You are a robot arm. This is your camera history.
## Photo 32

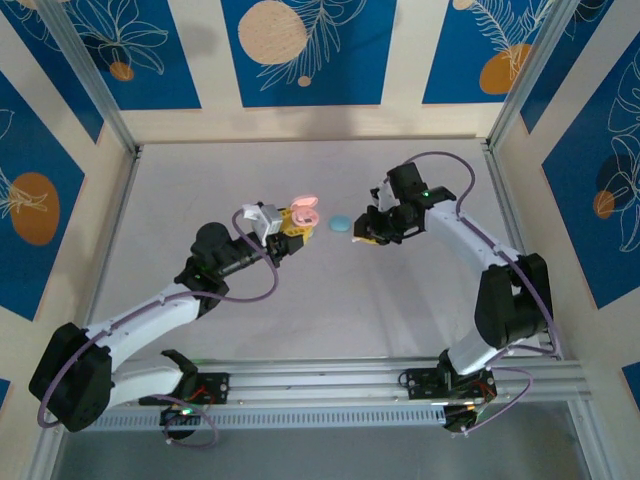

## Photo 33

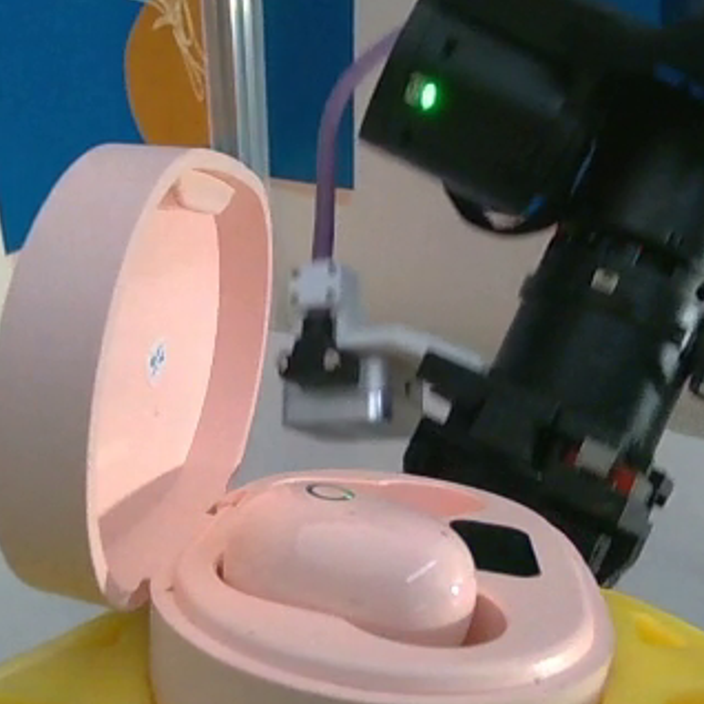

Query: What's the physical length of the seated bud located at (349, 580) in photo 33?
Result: I'd guess 21 mm.
